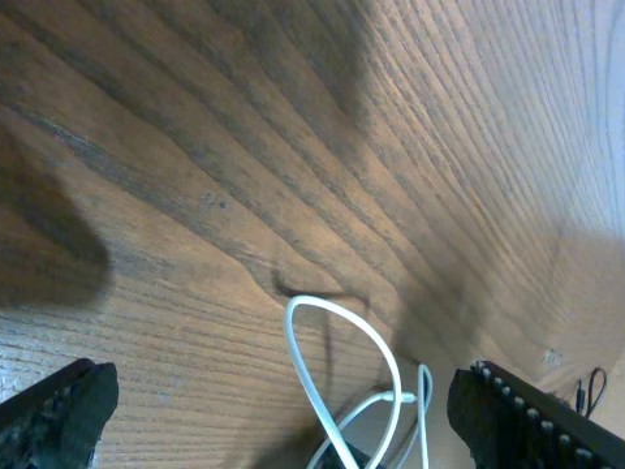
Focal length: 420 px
The depth of the spot at 621,313 is 26.8 inches.
The depth at the spot at 294,254 is 5.9 inches.
The spot at 146,39 has a depth from the camera of 3.7 inches.
In camera coordinates, the spot at 487,309 has a depth of 11.6 inches.
The spot at 182,227 has a depth from the camera of 4.6 inches.
Checking the spot at 244,33 against the spot at 518,349, the one with less depth is the spot at 244,33.
The real-world distance between the spot at 487,309 and the spot at 621,313 is approximately 21.0 inches.
